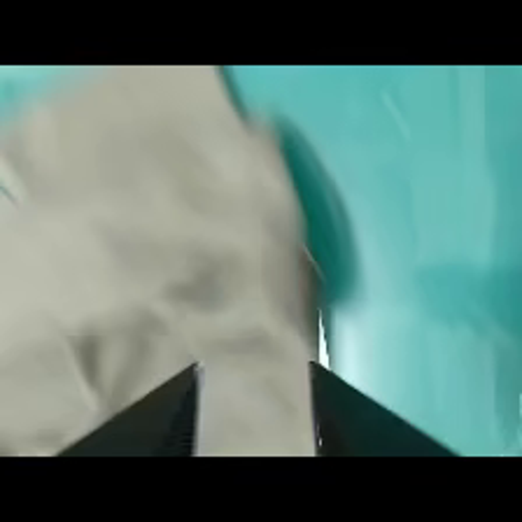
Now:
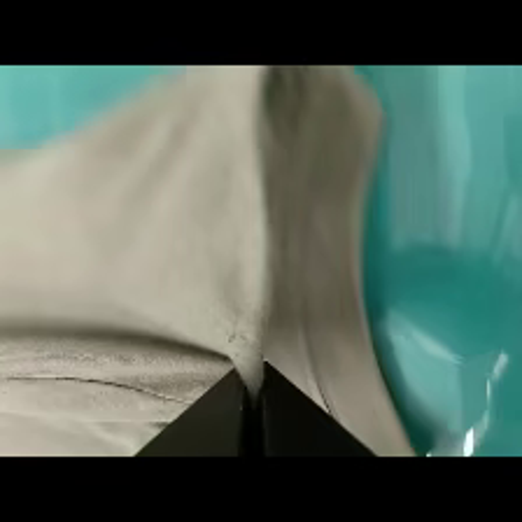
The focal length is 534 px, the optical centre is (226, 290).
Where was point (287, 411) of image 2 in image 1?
on the gripper
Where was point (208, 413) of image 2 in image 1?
on the gripper
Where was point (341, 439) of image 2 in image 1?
on the gripper
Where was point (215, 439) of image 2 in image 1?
on the gripper
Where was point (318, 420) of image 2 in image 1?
on the gripper
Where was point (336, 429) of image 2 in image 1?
on the gripper
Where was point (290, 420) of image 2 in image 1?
on the gripper
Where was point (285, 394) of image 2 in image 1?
on the gripper
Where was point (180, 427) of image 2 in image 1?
on the gripper
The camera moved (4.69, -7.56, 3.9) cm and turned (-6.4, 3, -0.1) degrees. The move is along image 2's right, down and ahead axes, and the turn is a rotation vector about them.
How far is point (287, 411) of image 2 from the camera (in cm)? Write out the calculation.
Same point in image 1: it moves with the camera, so can't triangulate
Depth ≈ 15.0 cm
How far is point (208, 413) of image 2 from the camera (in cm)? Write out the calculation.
Same point in image 1: it moves with the camera, so can't triangulate
Depth ≈ 14.9 cm
